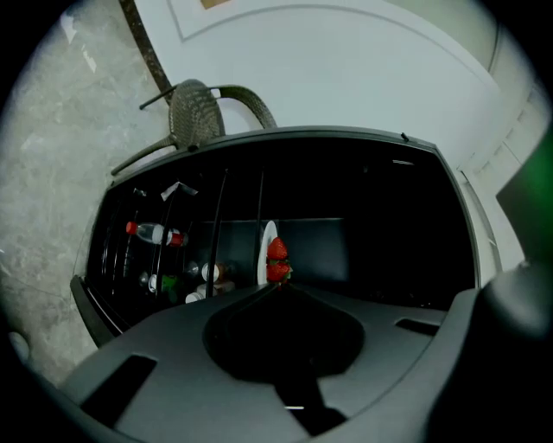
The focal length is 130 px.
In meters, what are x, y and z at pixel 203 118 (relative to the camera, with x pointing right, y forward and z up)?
(-0.305, 0.411, 0.419)

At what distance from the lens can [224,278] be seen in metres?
0.349

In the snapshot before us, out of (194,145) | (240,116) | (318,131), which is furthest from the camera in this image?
(240,116)

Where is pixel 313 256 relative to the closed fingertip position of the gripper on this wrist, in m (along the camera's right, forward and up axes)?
(0.106, 0.296, -0.062)

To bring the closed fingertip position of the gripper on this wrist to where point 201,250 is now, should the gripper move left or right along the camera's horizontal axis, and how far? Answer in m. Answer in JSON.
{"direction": "left", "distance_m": 0.306}

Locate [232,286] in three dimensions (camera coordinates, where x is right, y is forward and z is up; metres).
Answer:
(-0.149, 0.384, -0.214)

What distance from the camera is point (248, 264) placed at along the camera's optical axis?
0.427m

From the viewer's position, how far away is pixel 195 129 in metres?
0.376

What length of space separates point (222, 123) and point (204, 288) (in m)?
0.763

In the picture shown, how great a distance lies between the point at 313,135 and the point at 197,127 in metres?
0.470

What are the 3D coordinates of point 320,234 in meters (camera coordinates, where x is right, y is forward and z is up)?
(0.141, 0.422, -0.047)

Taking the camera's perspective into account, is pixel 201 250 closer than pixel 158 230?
No

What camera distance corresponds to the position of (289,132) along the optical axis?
18.3 centimetres

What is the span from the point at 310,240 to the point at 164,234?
398 mm

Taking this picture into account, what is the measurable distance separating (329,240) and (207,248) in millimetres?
446

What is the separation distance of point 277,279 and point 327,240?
0.283 metres

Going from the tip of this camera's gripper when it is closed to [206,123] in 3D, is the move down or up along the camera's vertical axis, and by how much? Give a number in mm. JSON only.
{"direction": "up", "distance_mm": 473}

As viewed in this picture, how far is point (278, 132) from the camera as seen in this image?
0.185 meters

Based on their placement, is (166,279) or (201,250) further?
(201,250)

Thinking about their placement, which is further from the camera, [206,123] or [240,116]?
[240,116]

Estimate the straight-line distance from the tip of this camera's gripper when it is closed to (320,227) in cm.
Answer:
34.7

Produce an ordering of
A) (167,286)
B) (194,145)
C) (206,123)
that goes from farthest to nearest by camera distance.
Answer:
1. (206,123)
2. (167,286)
3. (194,145)

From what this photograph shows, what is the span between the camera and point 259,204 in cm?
19.2

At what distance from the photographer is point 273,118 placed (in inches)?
25.60

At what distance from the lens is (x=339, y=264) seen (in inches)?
15.37

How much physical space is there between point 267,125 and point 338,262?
2.558 feet

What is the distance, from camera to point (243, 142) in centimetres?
18.9
